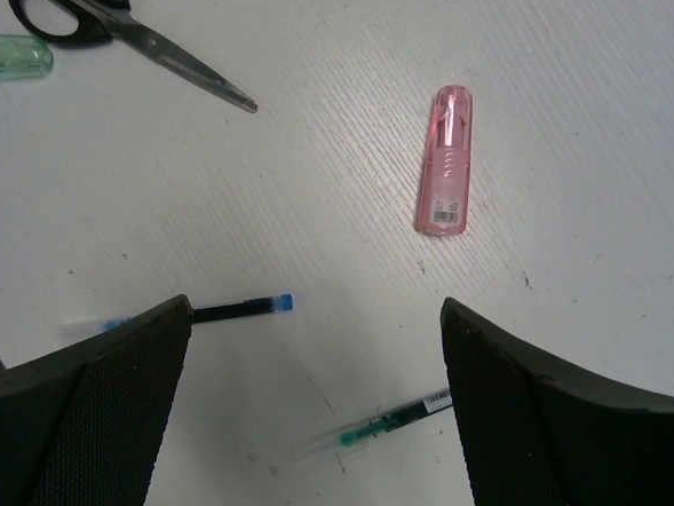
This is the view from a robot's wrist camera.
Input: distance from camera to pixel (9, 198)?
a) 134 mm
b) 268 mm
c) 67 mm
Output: b
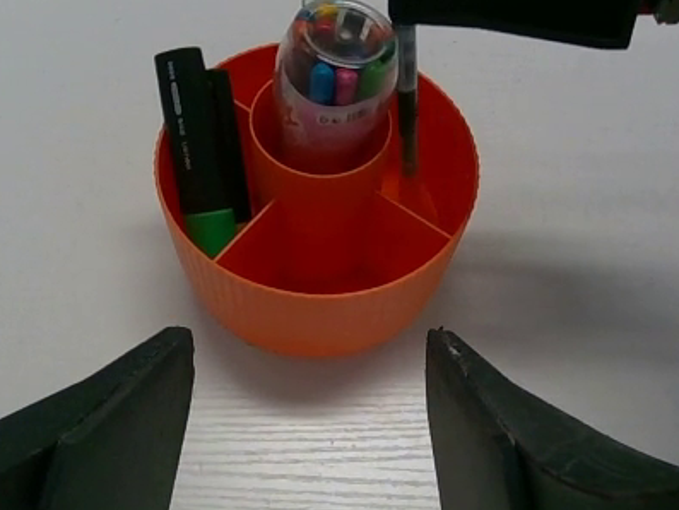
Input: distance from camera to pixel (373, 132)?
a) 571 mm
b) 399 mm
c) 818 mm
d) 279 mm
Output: d
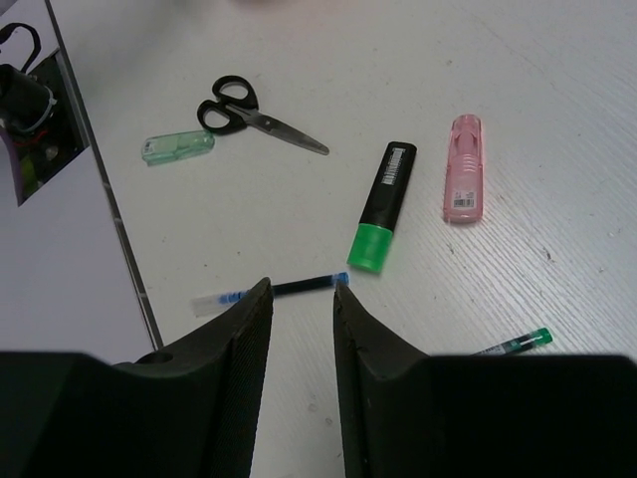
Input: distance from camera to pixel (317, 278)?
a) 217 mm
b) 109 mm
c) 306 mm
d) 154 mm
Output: c
